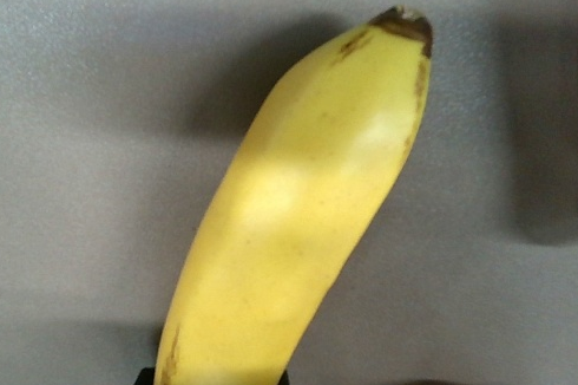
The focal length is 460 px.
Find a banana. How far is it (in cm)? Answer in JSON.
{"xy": [322, 154], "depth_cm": 9.6}
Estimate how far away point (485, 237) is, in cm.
14.4
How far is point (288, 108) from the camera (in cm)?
9.9
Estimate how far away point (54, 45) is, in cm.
11.9
